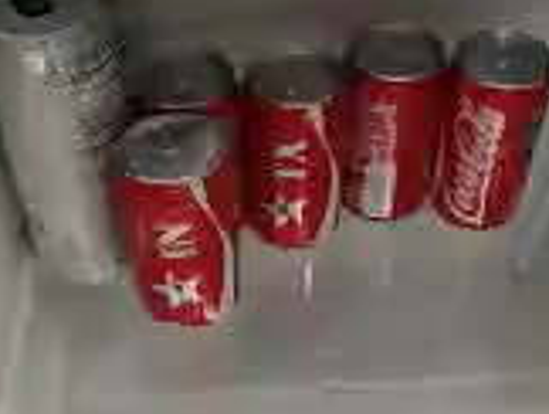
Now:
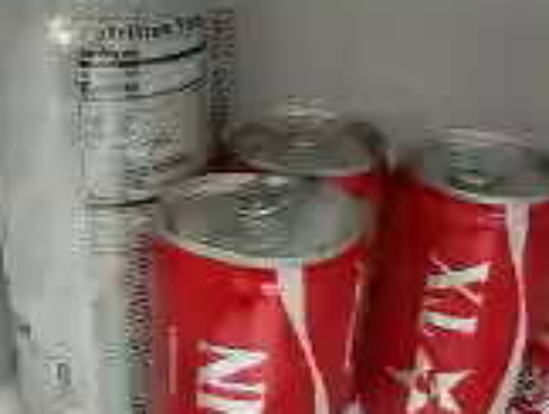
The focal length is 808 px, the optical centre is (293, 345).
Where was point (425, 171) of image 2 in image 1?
[259, 89]
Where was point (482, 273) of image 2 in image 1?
[303, 145]
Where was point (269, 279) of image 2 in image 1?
[185, 188]
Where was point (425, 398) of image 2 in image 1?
[285, 217]
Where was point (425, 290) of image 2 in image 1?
[273, 158]
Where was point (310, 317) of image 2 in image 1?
[210, 200]
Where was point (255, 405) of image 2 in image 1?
[191, 251]
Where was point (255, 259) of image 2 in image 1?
[175, 179]
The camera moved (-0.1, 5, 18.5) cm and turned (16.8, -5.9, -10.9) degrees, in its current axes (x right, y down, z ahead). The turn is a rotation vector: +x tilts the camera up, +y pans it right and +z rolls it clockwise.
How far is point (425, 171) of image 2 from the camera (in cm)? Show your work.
Same point in image 1: (259, 89)
Lens distortion: small
Corrected for the turn = (259, 89) rotated by (-16.8, 5.9, 10.9) degrees = (367, 338)
Disparity in y = 338 - 171 = 167 px
Pixels from centre = 338 - 345 = -7 px
Depth = (focal length * move down - pixels from centre * move ahead) / disparity = (808 * 5 - (-7) * 18.5) / 167 = (4040 - (-129.5)) / 167 = 4169.5 / 167 = 25.0 cm
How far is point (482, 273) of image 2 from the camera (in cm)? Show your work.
Same point in image 1: (303, 145)
Lens distortion: small
Corrected for the turn = (303, 145) rotated by (-16.8, 5.9, 10.9) degrees = (400, 397)
Disparity in y = 397 - 273 = 124 px
Pixels from centre = 397 - 345 = 52 px
Depth = (focal length * move down - pixels from centre * move ahead) / disparity = (808 * 5 - 52 * 18.5) / 124 = (4040 - 962) / 124 = 3078 / 124 = 24.8 cm
